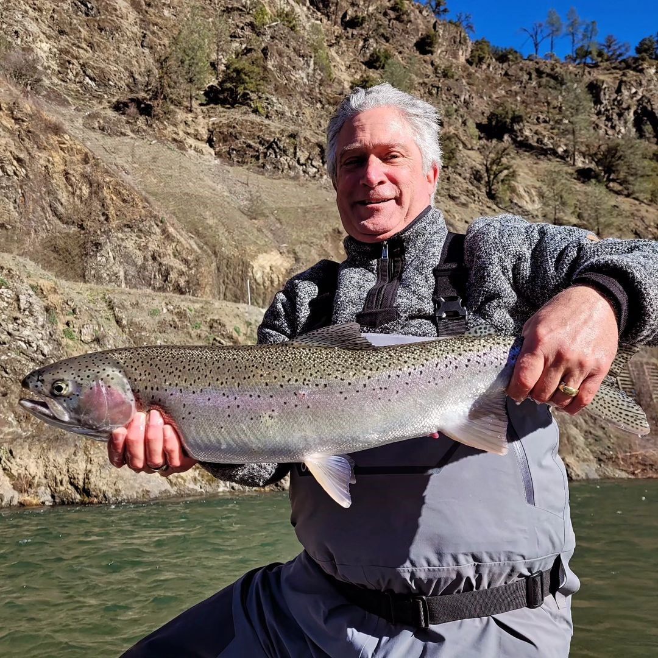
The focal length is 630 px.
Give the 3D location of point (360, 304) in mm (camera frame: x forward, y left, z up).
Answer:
(3396, -172, 130)

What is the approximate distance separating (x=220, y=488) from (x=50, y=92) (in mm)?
29578

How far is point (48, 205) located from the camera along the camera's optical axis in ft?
78.5

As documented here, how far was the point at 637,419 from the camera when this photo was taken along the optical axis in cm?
264

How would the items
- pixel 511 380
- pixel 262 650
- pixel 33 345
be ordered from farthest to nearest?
pixel 33 345
pixel 262 650
pixel 511 380

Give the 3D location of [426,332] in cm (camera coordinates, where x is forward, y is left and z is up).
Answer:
(322, -50, -2)

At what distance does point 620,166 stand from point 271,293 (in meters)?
56.9

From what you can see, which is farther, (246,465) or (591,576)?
(591,576)

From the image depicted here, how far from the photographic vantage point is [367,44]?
7725cm

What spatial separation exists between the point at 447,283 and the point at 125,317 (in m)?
16.3

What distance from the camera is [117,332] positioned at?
695 inches

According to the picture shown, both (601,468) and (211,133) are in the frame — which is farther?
(211,133)

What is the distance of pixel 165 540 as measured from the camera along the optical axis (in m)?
9.72

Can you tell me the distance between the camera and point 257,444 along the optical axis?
2941mm

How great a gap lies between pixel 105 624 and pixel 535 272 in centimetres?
557

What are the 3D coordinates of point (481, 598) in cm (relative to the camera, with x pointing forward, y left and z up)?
(256, -62, -110)

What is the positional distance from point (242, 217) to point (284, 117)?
1619 centimetres

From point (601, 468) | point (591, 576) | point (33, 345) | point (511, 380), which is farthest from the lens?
point (601, 468)

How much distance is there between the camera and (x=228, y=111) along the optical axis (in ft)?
143

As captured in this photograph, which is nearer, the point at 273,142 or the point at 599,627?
the point at 599,627

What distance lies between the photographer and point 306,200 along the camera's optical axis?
1446 inches

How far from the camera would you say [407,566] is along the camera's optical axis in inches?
101

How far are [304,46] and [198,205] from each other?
31.1 m
